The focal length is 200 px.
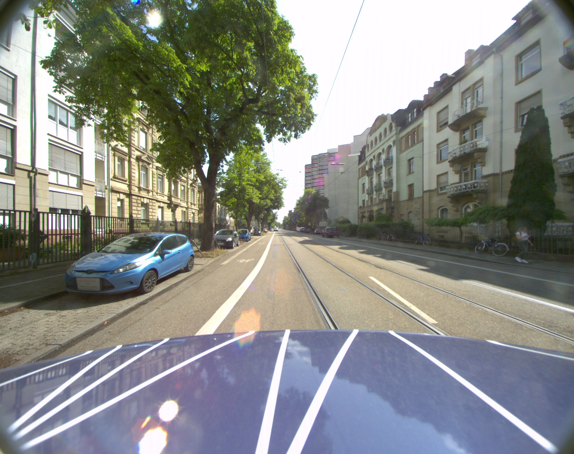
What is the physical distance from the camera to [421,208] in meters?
25.1

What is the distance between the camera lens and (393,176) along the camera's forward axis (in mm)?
30154

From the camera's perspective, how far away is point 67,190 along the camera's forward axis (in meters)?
13.5

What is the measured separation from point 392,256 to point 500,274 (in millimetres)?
4464

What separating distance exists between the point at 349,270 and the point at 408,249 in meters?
9.64

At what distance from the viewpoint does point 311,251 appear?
13.7 metres

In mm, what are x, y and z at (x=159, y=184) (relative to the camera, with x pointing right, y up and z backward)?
(-15827, 5426, -24806)

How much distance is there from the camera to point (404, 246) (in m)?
16.5

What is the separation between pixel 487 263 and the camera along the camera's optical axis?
964 cm

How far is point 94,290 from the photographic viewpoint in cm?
422

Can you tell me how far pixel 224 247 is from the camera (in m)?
14.8

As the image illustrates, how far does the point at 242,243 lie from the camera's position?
805 inches

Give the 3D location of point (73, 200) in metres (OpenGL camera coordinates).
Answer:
(-14.86, 1.98, -13.98)

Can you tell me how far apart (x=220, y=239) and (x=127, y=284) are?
10.5m

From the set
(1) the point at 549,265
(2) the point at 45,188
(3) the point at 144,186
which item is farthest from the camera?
(3) the point at 144,186

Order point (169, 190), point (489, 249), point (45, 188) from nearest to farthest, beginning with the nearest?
point (489, 249) < point (45, 188) < point (169, 190)

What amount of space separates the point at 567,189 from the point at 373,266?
542 inches

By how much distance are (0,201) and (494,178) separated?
1266 inches

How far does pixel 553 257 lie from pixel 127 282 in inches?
617

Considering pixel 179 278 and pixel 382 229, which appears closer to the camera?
pixel 179 278

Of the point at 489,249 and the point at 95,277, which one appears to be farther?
the point at 489,249

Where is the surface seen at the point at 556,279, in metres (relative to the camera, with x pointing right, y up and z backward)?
(8.94, -1.66, -6.71)

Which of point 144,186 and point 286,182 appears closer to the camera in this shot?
point 144,186
